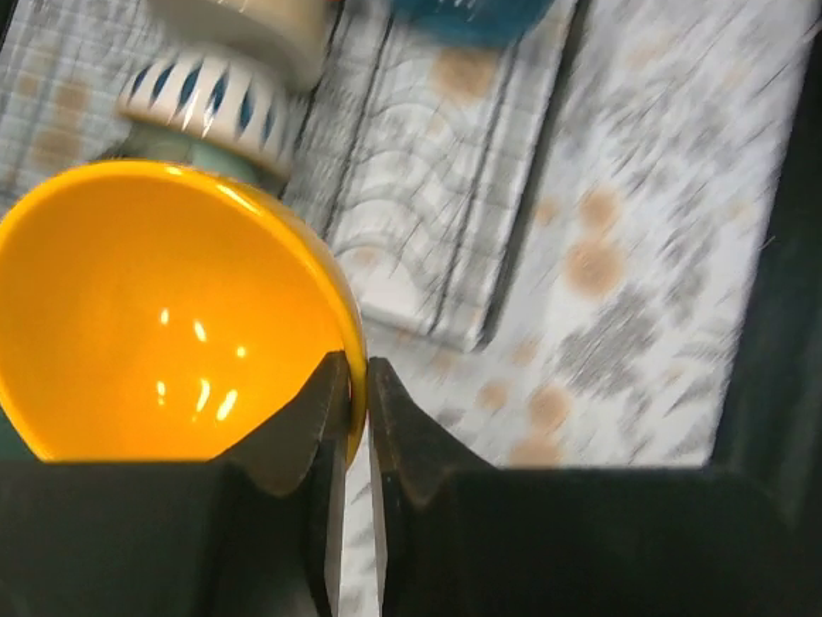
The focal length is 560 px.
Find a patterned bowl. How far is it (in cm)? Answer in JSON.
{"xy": [214, 96], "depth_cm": 30.0}
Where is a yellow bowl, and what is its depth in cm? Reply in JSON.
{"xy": [157, 303], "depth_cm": 17.1}
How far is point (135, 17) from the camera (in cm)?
42.5
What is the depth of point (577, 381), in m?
0.39
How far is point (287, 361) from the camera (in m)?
0.17
